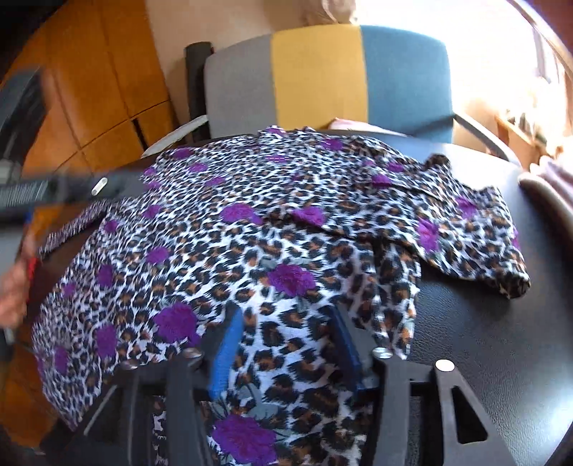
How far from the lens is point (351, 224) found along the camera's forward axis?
0.154m

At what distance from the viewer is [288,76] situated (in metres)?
0.689

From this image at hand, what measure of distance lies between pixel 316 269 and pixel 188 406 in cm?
10.8

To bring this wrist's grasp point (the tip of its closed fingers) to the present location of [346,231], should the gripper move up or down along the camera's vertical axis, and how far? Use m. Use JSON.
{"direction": "up", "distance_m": 0.049}

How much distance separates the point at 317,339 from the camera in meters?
0.107

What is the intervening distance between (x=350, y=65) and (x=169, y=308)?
921 mm

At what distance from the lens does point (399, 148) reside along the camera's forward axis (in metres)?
0.272

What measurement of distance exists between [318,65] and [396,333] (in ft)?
3.021

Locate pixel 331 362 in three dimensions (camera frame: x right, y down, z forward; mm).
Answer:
(23, 57, 99)

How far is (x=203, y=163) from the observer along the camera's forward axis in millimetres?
316

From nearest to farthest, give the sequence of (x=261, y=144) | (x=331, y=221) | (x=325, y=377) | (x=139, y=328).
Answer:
(x=325, y=377)
(x=139, y=328)
(x=331, y=221)
(x=261, y=144)

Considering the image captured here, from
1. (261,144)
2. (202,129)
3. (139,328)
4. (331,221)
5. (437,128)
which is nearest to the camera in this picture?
(139,328)

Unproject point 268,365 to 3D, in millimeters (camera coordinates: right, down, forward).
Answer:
(-9, 60, 103)

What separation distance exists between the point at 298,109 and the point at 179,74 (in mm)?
884

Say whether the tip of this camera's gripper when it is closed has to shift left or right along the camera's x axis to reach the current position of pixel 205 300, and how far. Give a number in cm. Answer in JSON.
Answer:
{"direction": "left", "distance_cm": 5.1}

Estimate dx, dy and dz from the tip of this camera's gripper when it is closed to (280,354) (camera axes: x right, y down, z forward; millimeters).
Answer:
(-3, 18, -24)

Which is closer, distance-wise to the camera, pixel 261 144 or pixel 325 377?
pixel 325 377

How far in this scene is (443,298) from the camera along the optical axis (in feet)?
0.360

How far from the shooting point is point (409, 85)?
1.826 ft

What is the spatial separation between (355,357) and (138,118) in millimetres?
1490

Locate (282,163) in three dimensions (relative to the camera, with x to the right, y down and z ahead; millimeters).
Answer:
(-3, -106, 260)

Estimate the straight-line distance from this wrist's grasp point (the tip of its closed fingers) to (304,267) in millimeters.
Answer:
29

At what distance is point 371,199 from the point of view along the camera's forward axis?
0.175 m

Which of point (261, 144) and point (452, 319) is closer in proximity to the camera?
point (452, 319)

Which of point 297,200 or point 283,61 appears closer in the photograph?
point 297,200

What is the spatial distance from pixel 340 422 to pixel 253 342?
6.2 centimetres

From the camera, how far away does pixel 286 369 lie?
0.330ft
